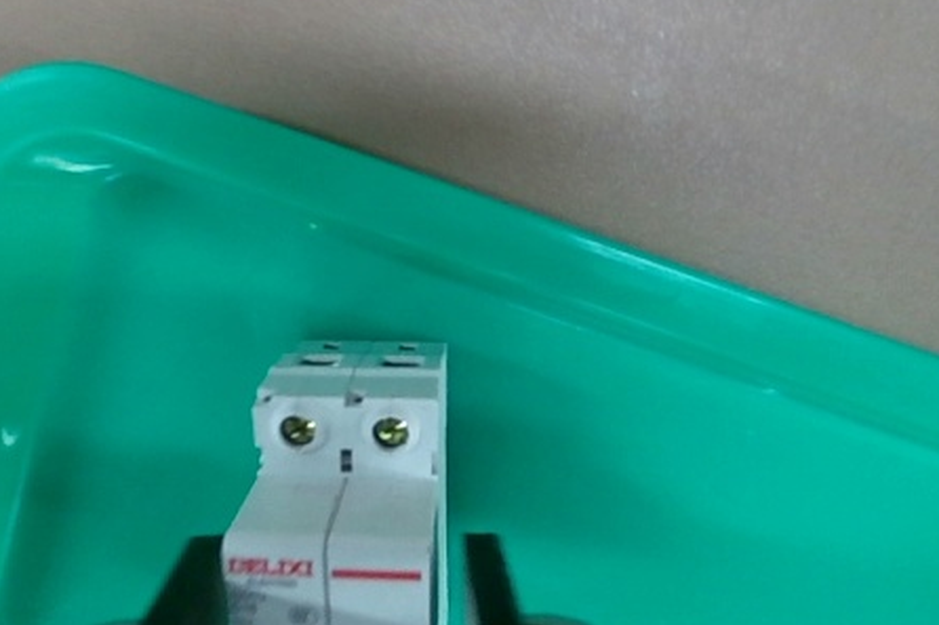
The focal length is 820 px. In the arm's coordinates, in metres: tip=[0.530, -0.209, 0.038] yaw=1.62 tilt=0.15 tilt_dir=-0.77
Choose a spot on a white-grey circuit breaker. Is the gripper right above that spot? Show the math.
White-grey circuit breaker: pixel (344, 579)
Where the gripper would land: (343, 575)
Offset right in the image ≈ 0.005 m
Offset up in the image ≈ 0.014 m
Image right, in the arm's axes = (cos(yaw), sin(yaw)) = (cos(1.62), sin(1.62)) = (-0.049, 0.999)
Image up, in the arm's axes = (-sin(yaw), cos(yaw)) = (-0.999, -0.049)
Move = offset right * image right + offset up * image up = 0.005 * (-0.049, 0.999) + 0.014 * (-0.999, -0.049) = (-0.014, 0.004) m
Target = tip + move = (0.530, -0.209) + (-0.014, 0.004) = (0.516, -0.205) m
Distance to move = sqrt((-0.014)^2 + 0.004^2) = 0.015 m
Lined up (within 0.02 m)? 0.015 < 0.02, so yes
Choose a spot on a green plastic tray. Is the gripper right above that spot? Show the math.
Green plastic tray: pixel (729, 468)
Where the gripper would land: (343, 575)
Offset right in the image ≈ 0.086 m
Offset up in the image ≈ 0.006 m
Image right, in the arm's axes = (cos(yaw), sin(yaw)) = (cos(1.62), sin(1.62)) = (-0.049, 0.999)
Image up, in the arm's axes = (-sin(yaw), cos(yaw)) = (-0.999, -0.049)
Move = offset right * image right + offset up * image up = 0.086 * (-0.049, 0.999) + 0.006 * (-0.999, -0.049) = (-0.010, 0.086) m
Target = tip + move = (0.530, -0.209) + (-0.010, 0.086) = (0.520, -0.123) m
Distance to move = sqrt((-0.010)^2 + 0.086^2) = 0.087 m
Lined up (within 0.02 m)? 0.087 >= 0.02, so no
